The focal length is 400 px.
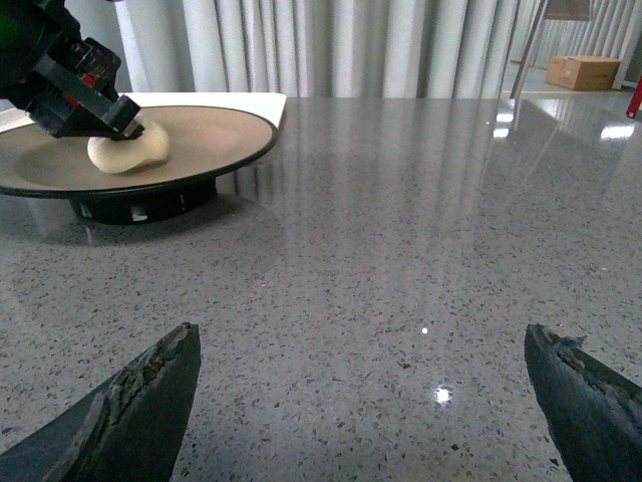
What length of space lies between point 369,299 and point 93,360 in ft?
0.45

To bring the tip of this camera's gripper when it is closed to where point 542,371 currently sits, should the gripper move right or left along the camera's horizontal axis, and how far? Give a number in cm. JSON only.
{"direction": "right", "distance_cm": 4.4}

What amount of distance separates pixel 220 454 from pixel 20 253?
0.21 metres

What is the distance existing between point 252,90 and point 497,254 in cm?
58.2

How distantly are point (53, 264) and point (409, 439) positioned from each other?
0.23 meters

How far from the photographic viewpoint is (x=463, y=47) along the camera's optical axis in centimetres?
68.7

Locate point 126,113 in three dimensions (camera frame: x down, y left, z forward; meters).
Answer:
(-0.088, 0.130, 0.264)

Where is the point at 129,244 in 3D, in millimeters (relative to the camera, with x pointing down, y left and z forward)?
(-1, 129, 269)

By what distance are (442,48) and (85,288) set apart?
2.217ft

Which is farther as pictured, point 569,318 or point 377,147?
point 377,147

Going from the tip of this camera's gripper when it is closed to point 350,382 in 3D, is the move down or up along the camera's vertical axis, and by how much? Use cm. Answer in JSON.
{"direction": "down", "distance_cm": 3.5}

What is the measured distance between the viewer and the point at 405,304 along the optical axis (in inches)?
8.42

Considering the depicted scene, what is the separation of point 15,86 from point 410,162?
1.097 ft

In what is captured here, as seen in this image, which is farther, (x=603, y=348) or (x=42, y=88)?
(x=42, y=88)

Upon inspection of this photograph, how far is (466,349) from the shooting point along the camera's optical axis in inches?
7.26

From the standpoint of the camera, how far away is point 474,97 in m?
0.72

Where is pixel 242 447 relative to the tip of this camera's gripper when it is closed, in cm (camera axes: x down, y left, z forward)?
(5.0, 3.6, 4.2)

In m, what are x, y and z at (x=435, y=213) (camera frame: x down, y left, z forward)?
(-0.026, -0.090, 0.315)

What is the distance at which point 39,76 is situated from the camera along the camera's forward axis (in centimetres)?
24.4

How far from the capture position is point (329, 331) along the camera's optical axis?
19.5 centimetres

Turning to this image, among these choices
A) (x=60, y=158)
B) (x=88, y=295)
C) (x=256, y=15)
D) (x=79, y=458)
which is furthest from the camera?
(x=256, y=15)

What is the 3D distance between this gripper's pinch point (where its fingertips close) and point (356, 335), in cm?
9.5

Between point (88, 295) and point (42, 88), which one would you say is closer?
point (88, 295)

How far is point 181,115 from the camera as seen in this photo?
0.40 m

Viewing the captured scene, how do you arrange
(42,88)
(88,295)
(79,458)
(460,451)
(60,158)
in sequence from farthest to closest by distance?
(60,158) > (42,88) > (88,295) > (460,451) > (79,458)

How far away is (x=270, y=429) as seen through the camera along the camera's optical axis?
14.9cm

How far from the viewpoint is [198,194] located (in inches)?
12.69
